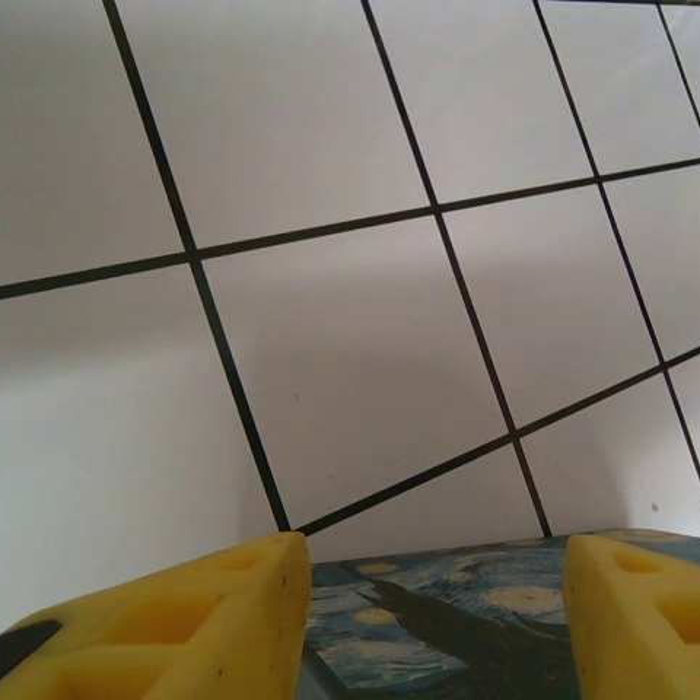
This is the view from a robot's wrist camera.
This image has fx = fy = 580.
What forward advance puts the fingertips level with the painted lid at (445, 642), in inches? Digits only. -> 1.3
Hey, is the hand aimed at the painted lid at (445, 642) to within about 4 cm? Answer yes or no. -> no
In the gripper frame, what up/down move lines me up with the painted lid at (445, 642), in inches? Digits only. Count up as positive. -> -2.4
